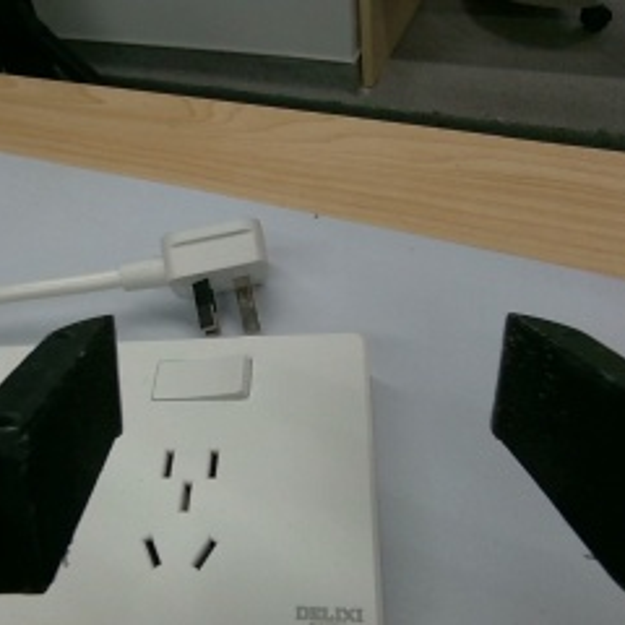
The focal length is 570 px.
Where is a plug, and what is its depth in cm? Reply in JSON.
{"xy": [214, 256], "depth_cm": 19.0}
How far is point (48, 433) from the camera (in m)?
0.070
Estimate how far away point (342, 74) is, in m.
1.386
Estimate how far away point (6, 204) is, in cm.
28.5
